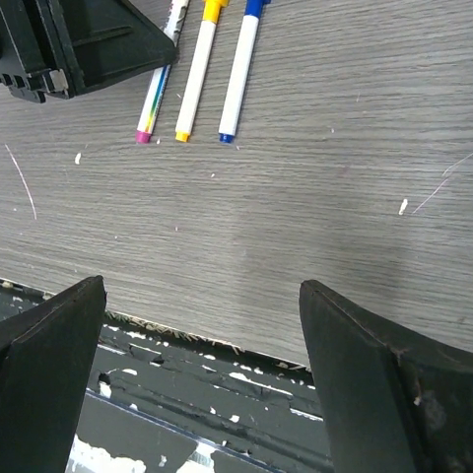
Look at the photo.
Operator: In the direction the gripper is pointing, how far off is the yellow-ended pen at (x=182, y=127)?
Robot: Close to 13.1 centimetres.
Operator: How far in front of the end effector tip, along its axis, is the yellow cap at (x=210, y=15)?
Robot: Something like 17.0 centimetres.
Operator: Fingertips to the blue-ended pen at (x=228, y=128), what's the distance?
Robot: Distance is 11.8 centimetres.
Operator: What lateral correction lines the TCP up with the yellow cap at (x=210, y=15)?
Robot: I'd say 0.4 centimetres to the right.
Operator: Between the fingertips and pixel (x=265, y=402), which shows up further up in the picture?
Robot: In the picture, the fingertips appear further up.
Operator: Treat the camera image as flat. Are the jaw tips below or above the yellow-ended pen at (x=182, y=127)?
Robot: The jaw tips appear below the yellow-ended pen at (x=182, y=127) in the camera image.
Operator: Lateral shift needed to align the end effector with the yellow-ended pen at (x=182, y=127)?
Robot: About 1.3 centimetres to the left.
